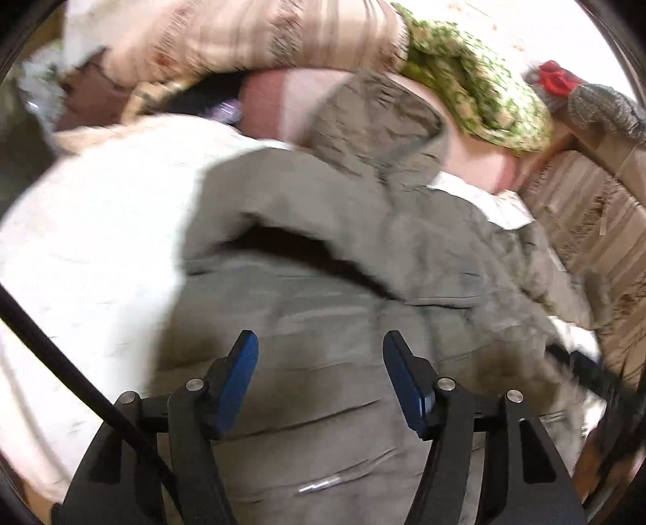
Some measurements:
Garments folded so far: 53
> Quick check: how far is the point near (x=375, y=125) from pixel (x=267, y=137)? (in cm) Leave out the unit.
24.3
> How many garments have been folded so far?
53 garments
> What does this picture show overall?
A gripper with blue-tipped fingers is over a grey-green jacket laid out on a white surface, with cushions and fabrics around it.
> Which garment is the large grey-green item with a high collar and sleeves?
Jacket
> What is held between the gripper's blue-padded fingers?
Nothing
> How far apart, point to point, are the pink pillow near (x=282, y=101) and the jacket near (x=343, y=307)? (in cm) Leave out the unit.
48.1
